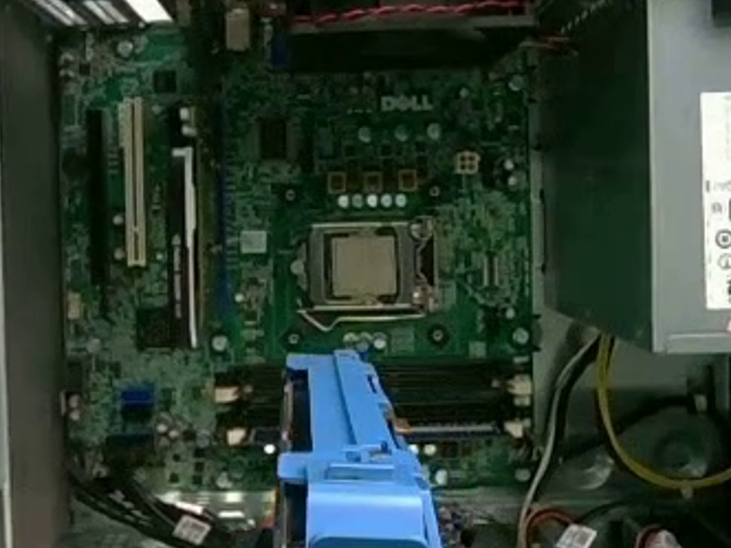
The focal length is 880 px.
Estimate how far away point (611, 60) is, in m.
0.349
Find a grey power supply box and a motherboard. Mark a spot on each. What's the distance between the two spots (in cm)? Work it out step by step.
Grey power supply box: at (705, 133), depth ≈ 31.1 cm
Motherboard: at (265, 210), depth ≈ 45.4 cm
Difference in the image plane ≈ 16.4 cm
Depth difference = 45.4 - 31.1 = 14.3 cm
Total distance = sqrt(difference in the image plane^2 + depth difference^2) = sqrt(16.4^2 + 14.3^2) = 21.8 cm
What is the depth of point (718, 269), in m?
0.311
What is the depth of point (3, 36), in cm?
32.0
